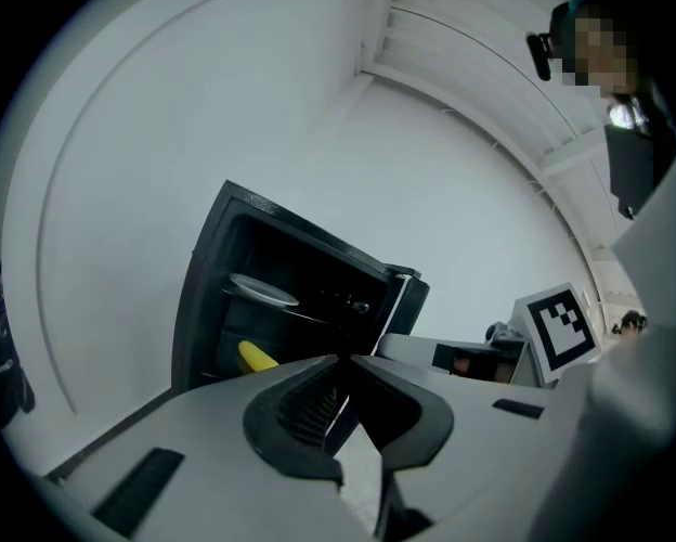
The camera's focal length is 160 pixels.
Input: Kindly provide the distance between the point at x=204, y=272 and the point at x=208, y=235.
a. 2.0 in
b. 3.3 in
Output: a
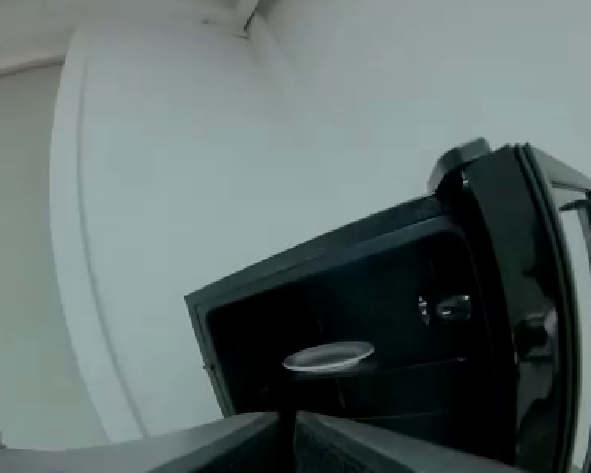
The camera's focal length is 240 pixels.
Input: Kindly provide the distance between the point at x=248, y=158 and the point at x=177, y=306.
a. 25.9 in
b. 42.4 in
c. 69.5 in
d. 113.7 in
Output: a
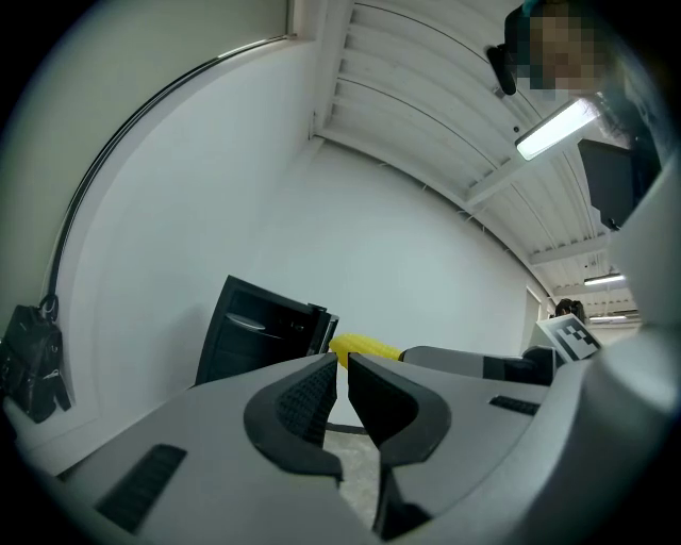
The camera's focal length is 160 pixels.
Input: Kindly provide the distance between the point at x=210, y=235 and the point at x=205, y=303.
a. 8.2 in
b. 36.5 in
c. 17.3 in
d. 76.7 in
Output: c
